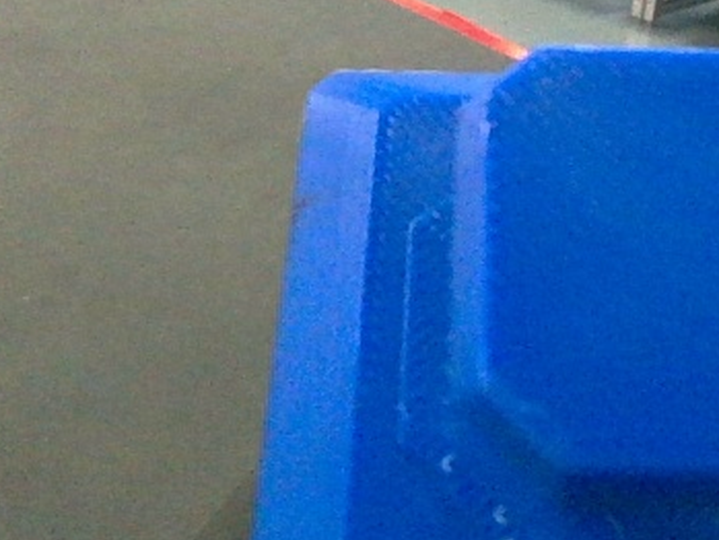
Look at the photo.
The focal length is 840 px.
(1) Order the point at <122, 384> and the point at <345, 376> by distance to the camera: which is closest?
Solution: The point at <345, 376>.
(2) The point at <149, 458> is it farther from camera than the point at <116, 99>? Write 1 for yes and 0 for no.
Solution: 0
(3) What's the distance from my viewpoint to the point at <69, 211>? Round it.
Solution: 22 in.
